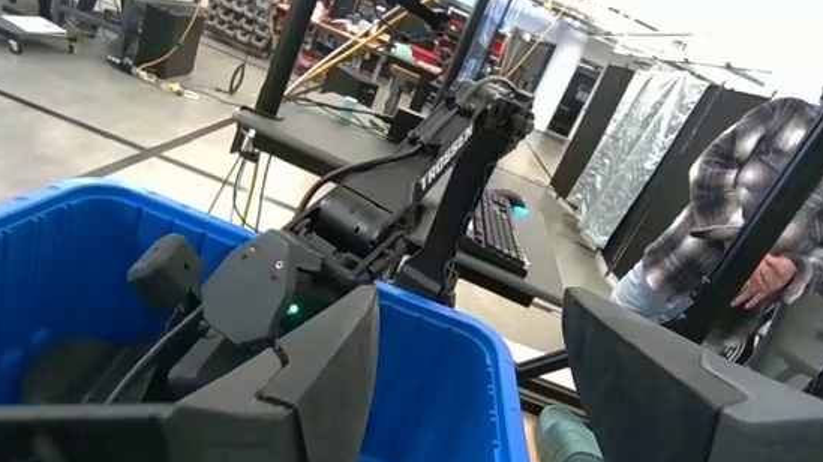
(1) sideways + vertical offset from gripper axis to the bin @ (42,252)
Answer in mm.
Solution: 329 mm to the left, 103 mm down
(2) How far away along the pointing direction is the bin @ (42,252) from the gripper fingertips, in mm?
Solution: 265 mm
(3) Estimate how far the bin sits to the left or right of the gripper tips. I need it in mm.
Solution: 329 mm to the left
